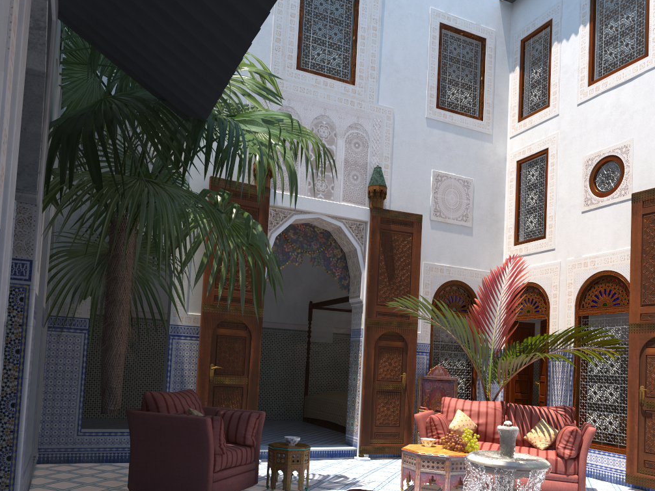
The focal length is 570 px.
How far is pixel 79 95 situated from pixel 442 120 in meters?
3.81

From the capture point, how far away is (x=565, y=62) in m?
6.26

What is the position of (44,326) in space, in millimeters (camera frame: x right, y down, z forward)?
(-2237, 640, 4461)

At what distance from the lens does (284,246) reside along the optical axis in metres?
5.82

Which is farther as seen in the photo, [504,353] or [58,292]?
[504,353]

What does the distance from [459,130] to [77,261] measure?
4.27m

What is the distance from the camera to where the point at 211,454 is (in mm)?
3376

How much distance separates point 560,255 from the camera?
5.83 m

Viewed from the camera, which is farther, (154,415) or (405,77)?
(405,77)

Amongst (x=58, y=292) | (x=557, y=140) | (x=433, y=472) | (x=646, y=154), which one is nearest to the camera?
(x=433, y=472)

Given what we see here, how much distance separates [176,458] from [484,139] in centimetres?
497

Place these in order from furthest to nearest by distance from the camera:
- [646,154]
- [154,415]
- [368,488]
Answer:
[646,154]
[368,488]
[154,415]

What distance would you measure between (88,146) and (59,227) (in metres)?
2.20

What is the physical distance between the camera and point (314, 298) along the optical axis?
854 centimetres

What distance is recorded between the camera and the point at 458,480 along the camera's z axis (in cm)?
381

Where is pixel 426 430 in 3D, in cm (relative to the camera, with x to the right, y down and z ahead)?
(81, 150, 450)

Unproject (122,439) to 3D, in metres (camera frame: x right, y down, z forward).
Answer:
(-1.72, 1.61, 4.59)

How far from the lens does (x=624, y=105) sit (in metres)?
5.47

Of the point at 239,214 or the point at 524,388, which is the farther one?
the point at 524,388

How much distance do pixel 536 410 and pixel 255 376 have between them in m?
2.45

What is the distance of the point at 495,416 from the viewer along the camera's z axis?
4.67 meters

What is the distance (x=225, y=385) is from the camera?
494cm

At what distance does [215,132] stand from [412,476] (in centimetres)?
271
